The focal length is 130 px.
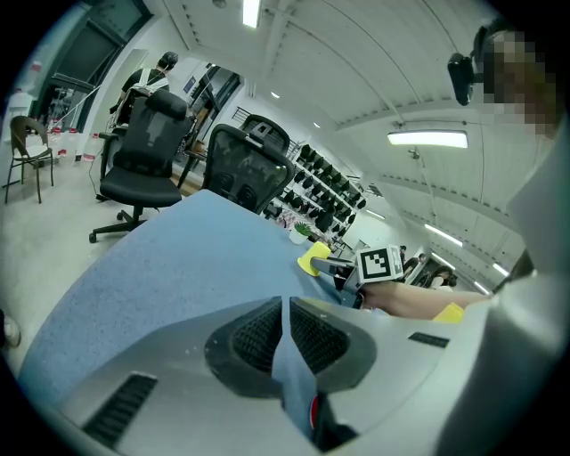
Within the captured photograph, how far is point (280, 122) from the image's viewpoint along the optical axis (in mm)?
5484

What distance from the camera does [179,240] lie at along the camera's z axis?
181mm

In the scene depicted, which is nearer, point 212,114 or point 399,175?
point 399,175

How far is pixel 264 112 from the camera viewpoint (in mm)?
5333

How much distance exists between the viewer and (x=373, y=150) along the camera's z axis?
2.461 m

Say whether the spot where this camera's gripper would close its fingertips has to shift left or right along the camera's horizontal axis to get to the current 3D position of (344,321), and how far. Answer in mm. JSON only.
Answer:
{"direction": "right", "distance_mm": 25}

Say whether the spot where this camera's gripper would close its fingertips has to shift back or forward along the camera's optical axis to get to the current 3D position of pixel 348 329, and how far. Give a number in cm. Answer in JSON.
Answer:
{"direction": "back", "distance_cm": 5.6}

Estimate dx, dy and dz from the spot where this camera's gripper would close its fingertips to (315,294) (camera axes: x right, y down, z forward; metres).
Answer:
(0.063, 0.086, 0.163)

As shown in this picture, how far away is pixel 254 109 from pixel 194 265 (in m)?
7.937

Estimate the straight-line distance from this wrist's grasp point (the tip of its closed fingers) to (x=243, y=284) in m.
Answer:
0.108

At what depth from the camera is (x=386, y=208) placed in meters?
4.399

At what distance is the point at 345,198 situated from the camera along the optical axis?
9.342 ft

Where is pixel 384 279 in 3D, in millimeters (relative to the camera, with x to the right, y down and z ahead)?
(178, 87, 198)

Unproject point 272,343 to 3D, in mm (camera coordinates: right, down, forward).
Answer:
(-8, 81, 79)

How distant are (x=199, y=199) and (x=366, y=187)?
4030 millimetres

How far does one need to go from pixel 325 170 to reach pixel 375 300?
8.664 ft

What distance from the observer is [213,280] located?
16.2 cm

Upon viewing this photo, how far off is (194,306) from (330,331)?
134 millimetres

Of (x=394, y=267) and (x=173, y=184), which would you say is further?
(x=173, y=184)

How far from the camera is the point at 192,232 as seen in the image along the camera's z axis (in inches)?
8.66

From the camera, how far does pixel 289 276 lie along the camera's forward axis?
0.283 meters

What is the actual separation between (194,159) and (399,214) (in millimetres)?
5500

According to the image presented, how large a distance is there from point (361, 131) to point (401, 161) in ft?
3.511

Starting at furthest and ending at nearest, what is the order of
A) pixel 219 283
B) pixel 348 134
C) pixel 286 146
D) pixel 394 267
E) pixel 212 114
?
pixel 212 114 > pixel 348 134 > pixel 286 146 > pixel 394 267 > pixel 219 283

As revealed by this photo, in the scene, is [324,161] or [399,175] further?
[399,175]

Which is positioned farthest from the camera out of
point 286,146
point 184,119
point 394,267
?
point 184,119

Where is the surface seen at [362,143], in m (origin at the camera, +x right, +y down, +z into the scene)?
(1.828, -2.017, 2.549)
